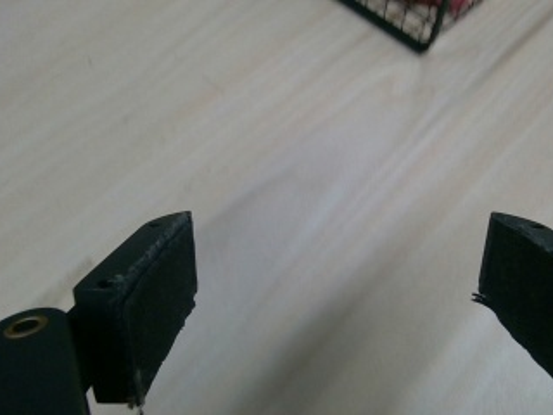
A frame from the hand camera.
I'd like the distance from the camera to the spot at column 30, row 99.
22.8 cm
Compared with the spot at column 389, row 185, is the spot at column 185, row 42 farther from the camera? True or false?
True
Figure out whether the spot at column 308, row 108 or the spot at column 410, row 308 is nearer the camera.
The spot at column 410, row 308
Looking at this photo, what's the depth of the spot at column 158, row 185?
19.3 cm
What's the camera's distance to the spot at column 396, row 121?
18.8 cm
